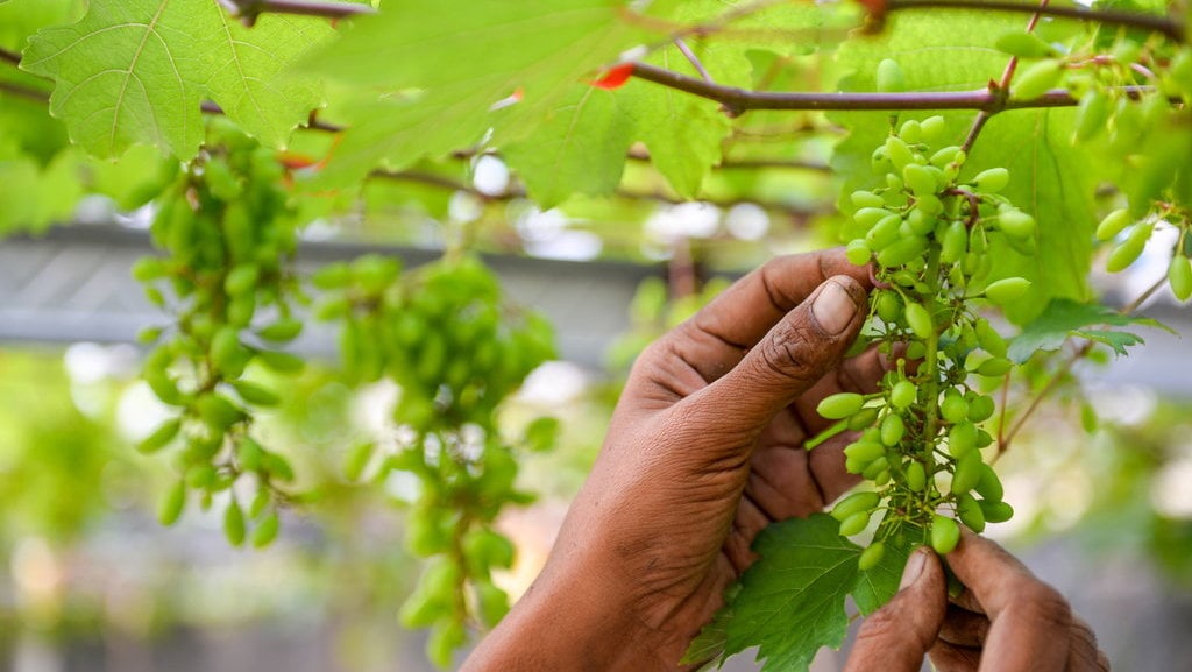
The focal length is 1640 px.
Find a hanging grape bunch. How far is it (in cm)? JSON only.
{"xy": [934, 342], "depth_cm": 47.2}
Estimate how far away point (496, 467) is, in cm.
72.4
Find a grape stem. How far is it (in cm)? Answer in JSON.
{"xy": [1062, 374], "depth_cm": 64.3}
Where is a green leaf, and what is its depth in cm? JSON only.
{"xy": [1077, 326], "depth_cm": 52.8}
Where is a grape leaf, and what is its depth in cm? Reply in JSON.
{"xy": [998, 143], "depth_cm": 56.1}
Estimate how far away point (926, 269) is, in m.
0.476
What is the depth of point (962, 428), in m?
0.471
